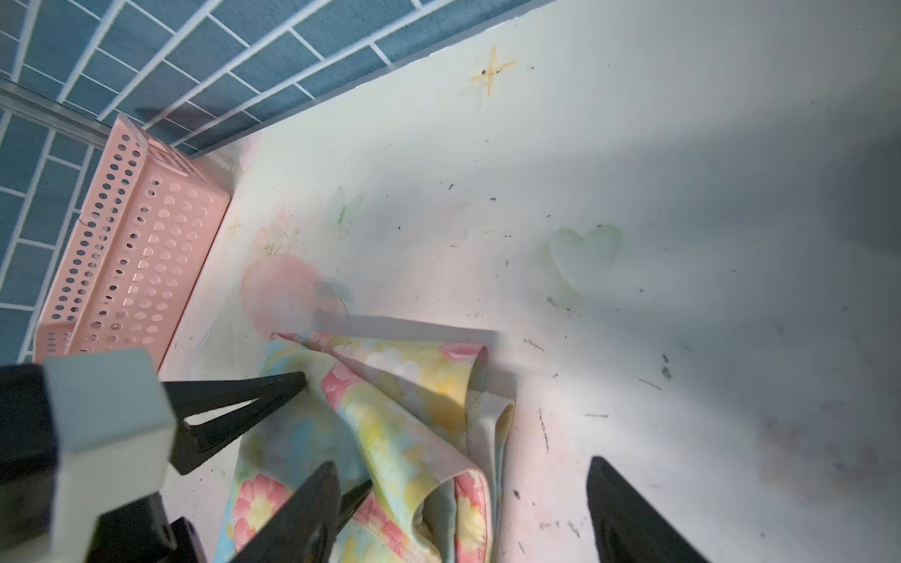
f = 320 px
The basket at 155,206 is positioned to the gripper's left.
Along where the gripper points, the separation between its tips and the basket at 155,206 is 11.1 in.
